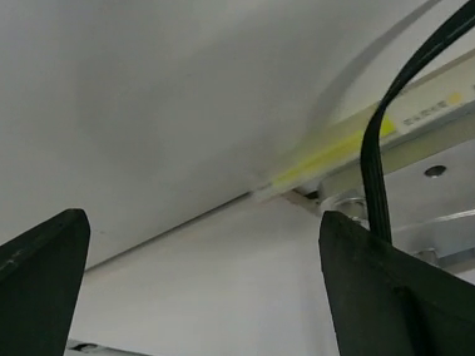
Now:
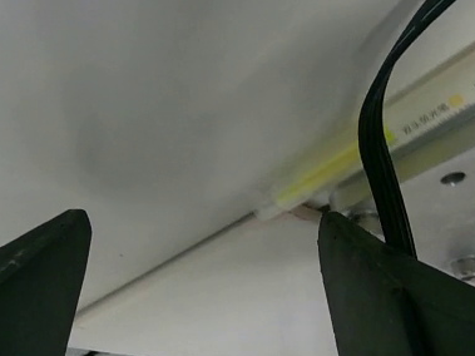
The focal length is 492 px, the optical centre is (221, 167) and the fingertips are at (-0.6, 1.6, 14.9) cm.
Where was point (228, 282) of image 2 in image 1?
[202, 265]
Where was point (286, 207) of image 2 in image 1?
[280, 190]
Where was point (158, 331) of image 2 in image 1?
[120, 315]
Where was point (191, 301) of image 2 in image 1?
[161, 284]
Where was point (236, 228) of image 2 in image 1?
[222, 211]
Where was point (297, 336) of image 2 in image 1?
[252, 326]
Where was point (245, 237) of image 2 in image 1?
[229, 219]
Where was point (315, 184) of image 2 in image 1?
[312, 171]
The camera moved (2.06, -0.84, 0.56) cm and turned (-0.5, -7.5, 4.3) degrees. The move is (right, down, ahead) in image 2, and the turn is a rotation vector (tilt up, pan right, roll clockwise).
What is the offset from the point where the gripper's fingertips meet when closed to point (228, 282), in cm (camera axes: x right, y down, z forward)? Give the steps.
Match in image 1: (202, 265)
Lens distortion: small
Without the rotation = (202, 265) rotated by (0.5, 7.5, -4.3) degrees = (274, 260)
Shift in x = 274 - 228 = 46 px
Pixels from centre = 274 - 221 = 53 px
Depth = (focal length · move right - pixels from centre · move ahead) / shift = (492 · 2.06 - 53 · 0.56) / 46 = (1013.52 - 29.68) / 46 = 983.84 / 46 = 21.4 cm
Right of the camera = (x - centre x) · depth / focal length = (228 - 221) · 21.4 / 492 = 0.3 cm
Down from the camera = (y - centre y) · depth / focal length = (282 - 167) · 21.4 / 492 = 5.0 cm
Offset = (right, down, depth) - fingertips = (0.3, 5.0, 21.4) - (-0.6, 1.6, 14.9) = (0.9, 3.4, 6.5) cm
Between the fingers? no
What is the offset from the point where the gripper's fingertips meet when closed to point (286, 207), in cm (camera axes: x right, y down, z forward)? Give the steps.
Match in image 1: (280, 190)
Lens distortion: small
Without the rotation = (280, 190) rotated by (0.5, 7.5, -4.3) degrees = (348, 179)
Shift in x = 348 - 286 = 62 px
Pixels from centre = 348 - 221 = 127 px
Depth = (focal length · move right - pixels from centre · move ahead) / shift = (492 · 2.06 - 127 · 0.56) / 62 = (1013.52 - 71.12) / 62 = 942.4 / 62 = 15.2 cm
Right of the camera = (x - centre x) · depth / focal length = (286 - 221) · 15.2 / 492 = 2.0 cm
Down from the camera = (y - centre y) · depth / focal length = (207 - 167) · 15.2 / 492 = 1.2 cm
Offset = (right, down, depth) - fingertips = (2.0, 1.2, 15.2) - (-0.6, 1.6, 14.9) = (2.6, -0.4, 0.3) cm
Between the fingers? maybe
